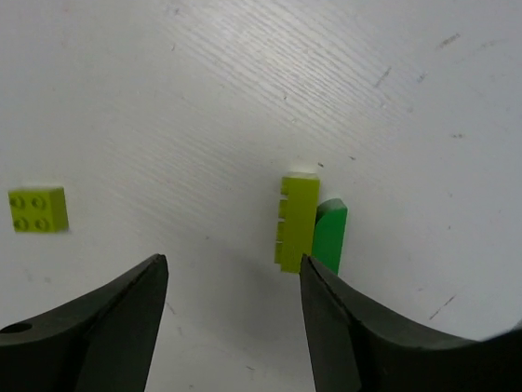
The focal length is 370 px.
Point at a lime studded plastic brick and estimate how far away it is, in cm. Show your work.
Position in the image: (38, 209)
Edge pixels: (37, 189), (39, 232)
Size in the image = sqrt((39 - 37)**2 + (232 - 189)**2) = 43 px
Real size ~ 3.1 cm
Depth = focal length * real size / size in the image = 370 * 3.1 / 43 = 26.7 cm
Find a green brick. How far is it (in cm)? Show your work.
Position in the image: (332, 212)
Edge pixels: (315, 232), (343, 237)
Size in the image = sqrt((343 - 315)**2 + (237 - 232)**2) = 28 px
Real size ~ 1.9 cm
Depth = focal length * real size / size in the image = 370 * 1.9 / 28 = 25.1 cm
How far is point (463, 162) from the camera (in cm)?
24.6
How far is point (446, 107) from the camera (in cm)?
23.8
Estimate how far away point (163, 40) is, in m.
0.242
